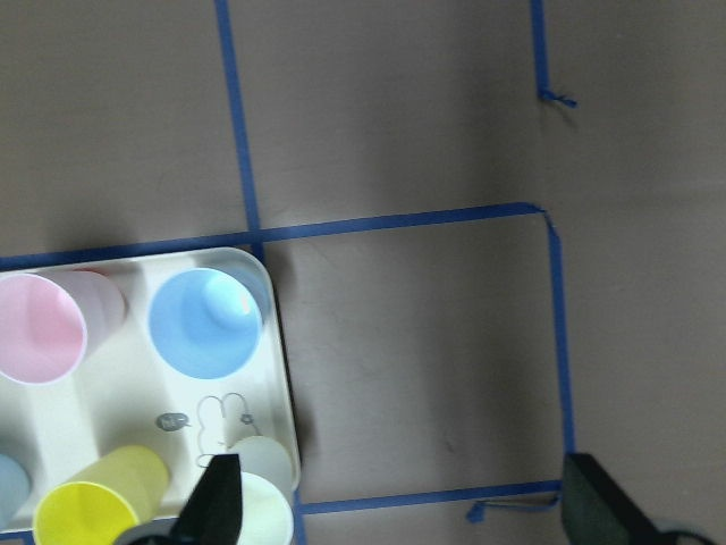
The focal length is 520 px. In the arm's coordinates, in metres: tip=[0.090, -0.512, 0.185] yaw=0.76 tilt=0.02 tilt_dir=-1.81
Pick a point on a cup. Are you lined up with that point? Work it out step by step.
Cup: at (57, 312)
Spot straight below the gripper: (387, 322)
Gap right in the picture ≈ -0.234 m
Gap up in the picture ≈ 0.010 m
Picture right, in the arm's axes = (cos(yaw), sin(yaw)) = (cos(0.76), sin(0.76)) = (0.725, 0.689)
Picture up, in the arm's axes = (-sin(yaw), cos(yaw)) = (-0.689, 0.725)
Move = gap right · picture right + gap up · picture up = -0.234 · (0.725, 0.689) + 0.010 · (-0.689, 0.725) = (-0.177, -0.154) m
New position = tip + move = (0.090, -0.512) + (-0.177, -0.154) = (-0.087, -0.666) m
Length of the move = √((-0.177)² + (-0.154)²) = 0.235 m
Lined up (within 0.02 m)? 0.235 ≥ 0.02, so no
